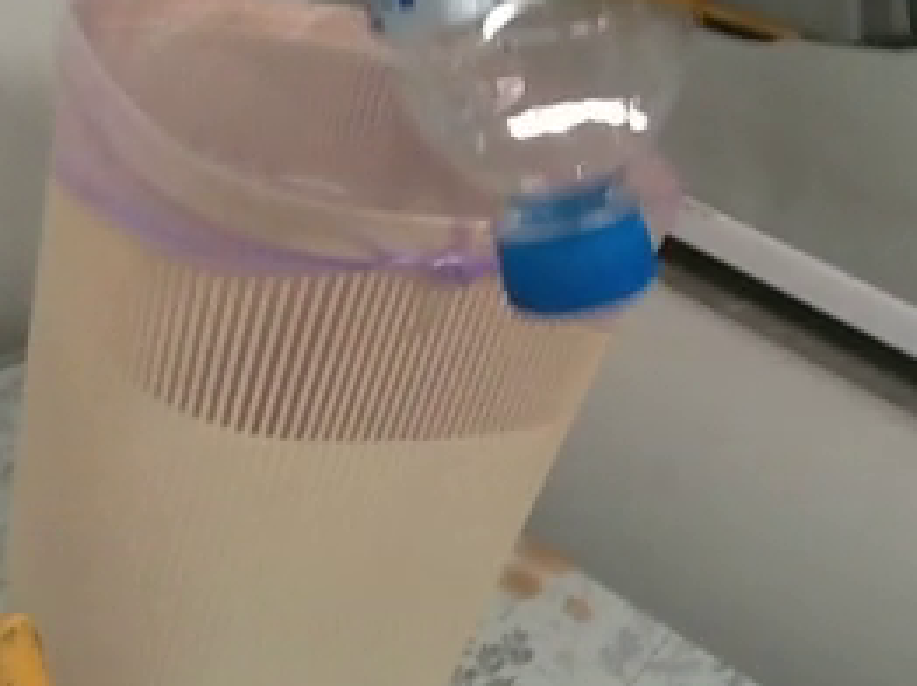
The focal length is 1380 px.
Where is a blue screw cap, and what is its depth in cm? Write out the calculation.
Pixel: (572, 260)
Edge pixels: (502, 265), (653, 235)
Size in the image = sqrt((653 - 502)^2 + (265 - 235)^2) = 154 px
Real size ≈ 3.2 cm
Distance from the camera = focal length * real size / size in the image = 1380 * 3.2 / 154 = 28.7 cm
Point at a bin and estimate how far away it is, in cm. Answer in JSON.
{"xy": [288, 516], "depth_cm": 54.4}
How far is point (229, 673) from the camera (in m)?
0.576
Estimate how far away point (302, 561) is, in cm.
55.8
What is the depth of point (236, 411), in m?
0.520
